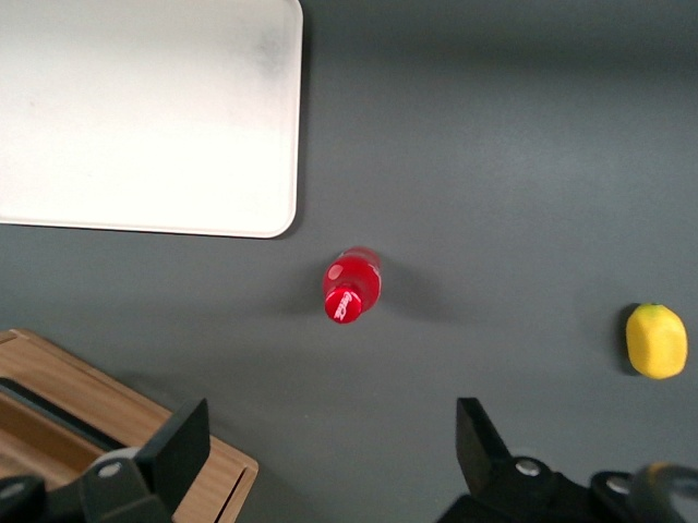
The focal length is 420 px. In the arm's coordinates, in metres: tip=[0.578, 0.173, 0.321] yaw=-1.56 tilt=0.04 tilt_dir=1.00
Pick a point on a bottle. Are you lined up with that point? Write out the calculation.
Bottle: pixel (352, 277)
Spot straight below the gripper: (349, 315)
Error right in the picture ≈ 0.001 m
Error up in the picture ≈ 0.024 m
Picture right, in the arm's axes = (cos(yaw), sin(yaw)) = (cos(-1.56), sin(-1.56)) = (0.011, -1.000)
Picture up, in the arm's axes = (-sin(yaw), cos(yaw)) = (1.000, 0.011)
Move = error right * picture right + error up * picture up = 0.001 * (0.011, -1.000) + 0.024 * (1.000, 0.011) = (0.024, -0.001) m
New position = tip + move = (0.578, 0.173) + (0.024, -0.001) = (0.602, 0.172) m
Distance to move = sqrt(0.024^2 + (-0.001)^2) = 0.024 m
Lined up (within 0.02 m)? 0.024 >= 0.02, so no
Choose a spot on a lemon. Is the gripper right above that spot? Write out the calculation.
Lemon: pixel (656, 332)
Spot straight below the gripper: (349, 315)
Error right in the picture ≈ 0.306 m
Error up in the picture ≈ -0.055 m
Picture right, in the arm's axes = (cos(yaw), sin(yaw)) = (cos(-1.56), sin(-1.56)) = (0.011, -1.000)
Picture up, in the arm's axes = (-sin(yaw), cos(yaw)) = (1.000, 0.011)
Move = error right * picture right + error up * picture up = 0.306 * (0.011, -1.000) + (-0.055) * (1.000, 0.011) = (-0.052, -0.307) m
New position = tip + move = (0.578, 0.173) + (-0.052, -0.307) = (0.526, -0.134) m
Distance to move = sqrt((-0.052)^2 + (-0.307)^2) = 0.311 m
Lined up (within 0.02 m)? 0.311 >= 0.02, so no
